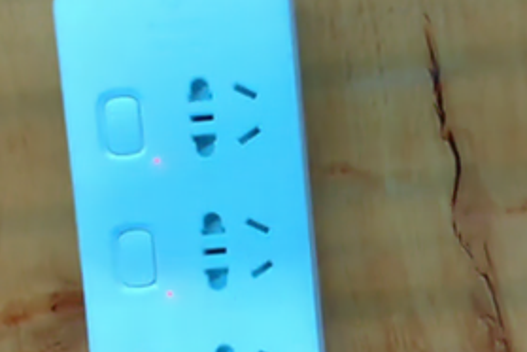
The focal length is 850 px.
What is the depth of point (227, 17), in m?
0.264
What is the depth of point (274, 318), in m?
0.271
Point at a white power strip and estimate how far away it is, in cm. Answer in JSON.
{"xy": [269, 133], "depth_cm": 26.6}
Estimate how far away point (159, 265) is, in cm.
27.1
